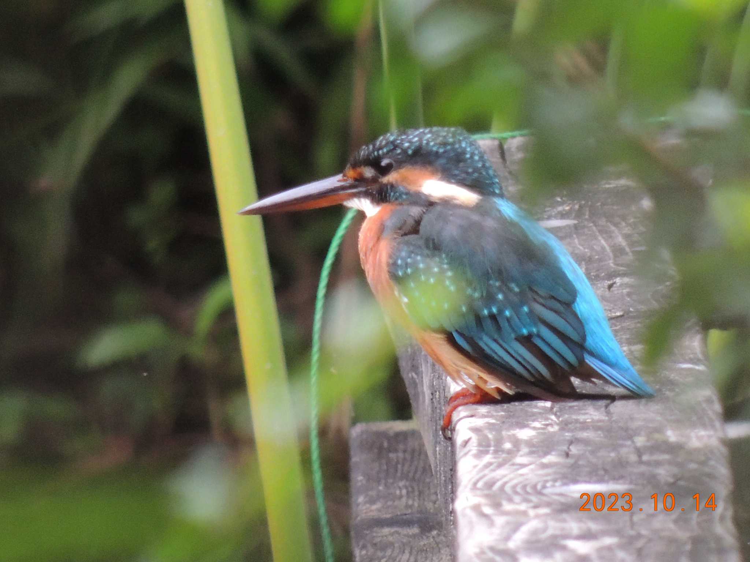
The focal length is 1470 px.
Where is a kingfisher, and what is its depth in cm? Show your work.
Location: (470, 271)
Edges: (350, 160), (650, 394)
Apparent span = sqrt((650 - 350)^2 + (394 - 160)^2) = 380 px
True span ≈ 12.7 cm
Distance from the camera = focal length * true span / apparent span = 1470 * 12.7 / 380 = 49.1 cm
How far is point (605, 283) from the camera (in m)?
0.533
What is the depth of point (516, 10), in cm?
26.4
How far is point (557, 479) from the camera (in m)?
0.395
